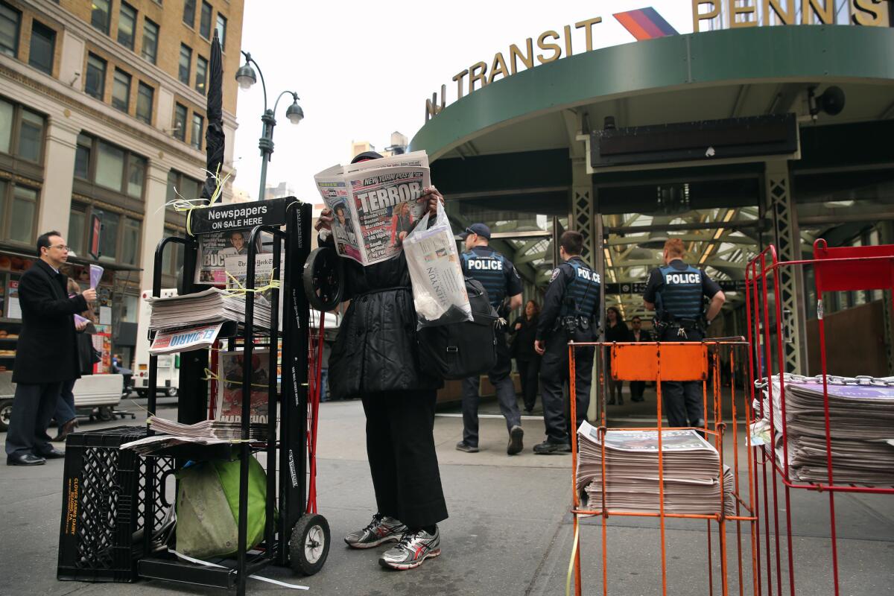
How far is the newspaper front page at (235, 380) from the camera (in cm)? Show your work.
Edge pixels: (239, 351), (239, 422)
Physical span ≈ 32.2 cm
Apparent span = 422 - 351 = 71 px
Focal length ≈ 600 px
Distance from the camera = focal length × physical span / apparent span = 600 × 32.2 / 71 = 272.1 cm
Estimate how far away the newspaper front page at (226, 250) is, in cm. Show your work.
Edge pixels: (196, 253), (271, 253)
Physical span ≈ 35.0 cm
Apparent span = 271 - 196 = 75 px
Distance from the camera = focal length × physical span / apparent span = 600 × 35.0 / 75 = 280.0 cm
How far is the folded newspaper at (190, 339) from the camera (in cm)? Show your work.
Edge pixels: (150, 344), (217, 335)
Physical span ≈ 27.3 cm
Apparent span = √((217 - 150)² + (344 - 335)²) = 68 px
Distance from the camera = focal length × physical span / apparent span = 600 × 27.3 / 68 = 240.9 cm
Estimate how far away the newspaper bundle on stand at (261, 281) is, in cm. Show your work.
Edge pixels: (258, 253), (259, 326)
Physical span ≈ 33.2 cm
Apparent span = √((259 - 258)² + (326 - 253)²) = 73 px
Distance from the camera = focal length × physical span / apparent span = 600 × 33.2 / 73 = 272.9 cm
